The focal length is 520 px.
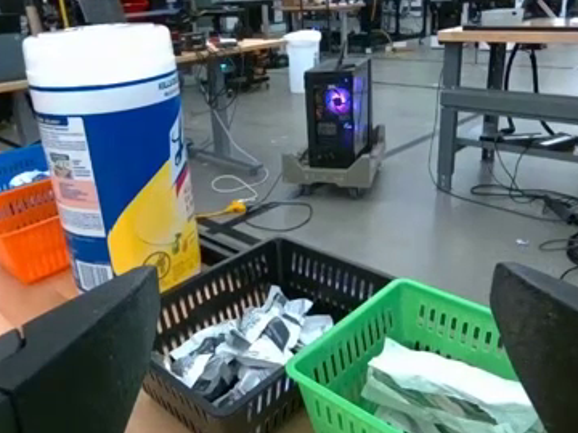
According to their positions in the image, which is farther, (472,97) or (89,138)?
(472,97)

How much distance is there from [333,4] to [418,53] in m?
0.966

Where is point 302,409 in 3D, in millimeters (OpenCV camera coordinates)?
(8, 111, 305)

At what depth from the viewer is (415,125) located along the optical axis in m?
3.502

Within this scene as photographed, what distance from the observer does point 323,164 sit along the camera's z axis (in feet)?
8.482

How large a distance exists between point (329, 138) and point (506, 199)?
94.8cm

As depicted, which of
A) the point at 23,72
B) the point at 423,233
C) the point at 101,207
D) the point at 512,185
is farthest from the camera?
the point at 512,185

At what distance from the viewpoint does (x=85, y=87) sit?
0.326 m

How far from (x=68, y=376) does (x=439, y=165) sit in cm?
279.0

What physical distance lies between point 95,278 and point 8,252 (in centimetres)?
9.0

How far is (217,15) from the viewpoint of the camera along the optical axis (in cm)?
405.9

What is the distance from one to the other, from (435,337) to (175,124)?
0.226 metres

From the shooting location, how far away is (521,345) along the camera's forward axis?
0.097m

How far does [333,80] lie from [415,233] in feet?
2.575

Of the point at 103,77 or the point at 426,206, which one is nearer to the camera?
the point at 103,77

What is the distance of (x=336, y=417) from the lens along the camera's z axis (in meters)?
0.254

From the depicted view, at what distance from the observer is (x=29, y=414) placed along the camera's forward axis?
0.202 ft

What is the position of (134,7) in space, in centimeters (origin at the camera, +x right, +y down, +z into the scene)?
(-120.9, -163.6, 393.9)

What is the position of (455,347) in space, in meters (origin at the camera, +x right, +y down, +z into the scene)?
(0.098, 0.077, 0.313)

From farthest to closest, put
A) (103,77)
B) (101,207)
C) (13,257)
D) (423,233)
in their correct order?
(423,233) → (13,257) → (101,207) → (103,77)

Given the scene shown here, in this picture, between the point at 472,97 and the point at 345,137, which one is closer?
the point at 472,97

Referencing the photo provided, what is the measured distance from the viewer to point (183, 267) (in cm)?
42.2

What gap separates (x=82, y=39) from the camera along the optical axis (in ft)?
1.039
